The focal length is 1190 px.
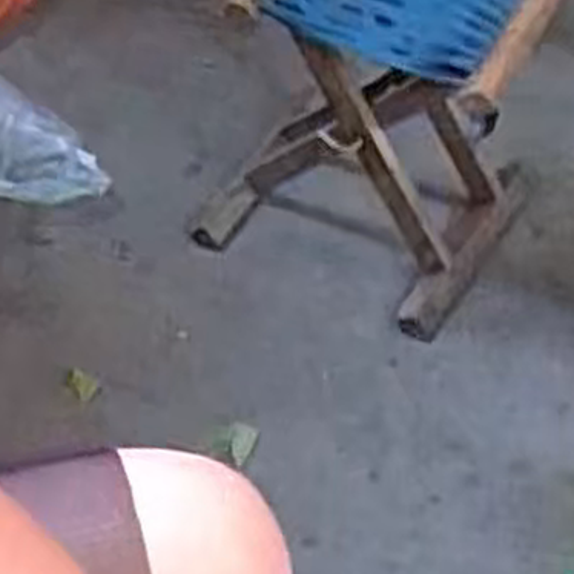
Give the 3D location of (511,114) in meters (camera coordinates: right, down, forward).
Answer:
(0.265, -0.206, 1.437)

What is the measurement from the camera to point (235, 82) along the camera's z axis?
4.757ft

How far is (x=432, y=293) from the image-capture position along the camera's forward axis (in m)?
1.23

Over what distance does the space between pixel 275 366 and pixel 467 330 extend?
0.643 feet

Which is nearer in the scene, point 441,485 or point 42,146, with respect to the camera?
point 441,485

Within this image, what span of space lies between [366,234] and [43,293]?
1.133 ft

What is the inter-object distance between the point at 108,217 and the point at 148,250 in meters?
0.06

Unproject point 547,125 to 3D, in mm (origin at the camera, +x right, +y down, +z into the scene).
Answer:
(304, -192, 1429)

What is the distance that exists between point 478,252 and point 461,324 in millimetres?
94

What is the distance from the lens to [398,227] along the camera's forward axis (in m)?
1.25

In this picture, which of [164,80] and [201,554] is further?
[164,80]

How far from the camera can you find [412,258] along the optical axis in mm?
1249

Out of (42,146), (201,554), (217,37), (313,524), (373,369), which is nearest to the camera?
(201,554)

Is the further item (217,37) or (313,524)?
(217,37)

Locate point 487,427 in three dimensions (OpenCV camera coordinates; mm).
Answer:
(184, 129, 1138)

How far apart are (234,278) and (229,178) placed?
0.14 m

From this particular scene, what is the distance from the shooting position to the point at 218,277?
1235mm

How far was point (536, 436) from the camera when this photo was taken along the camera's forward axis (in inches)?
45.01

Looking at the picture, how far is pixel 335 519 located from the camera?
1065 mm

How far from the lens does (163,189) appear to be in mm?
1303

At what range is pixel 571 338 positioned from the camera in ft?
3.98

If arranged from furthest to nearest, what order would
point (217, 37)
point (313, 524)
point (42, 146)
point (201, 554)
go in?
point (217, 37)
point (42, 146)
point (313, 524)
point (201, 554)

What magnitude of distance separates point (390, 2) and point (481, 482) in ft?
1.47
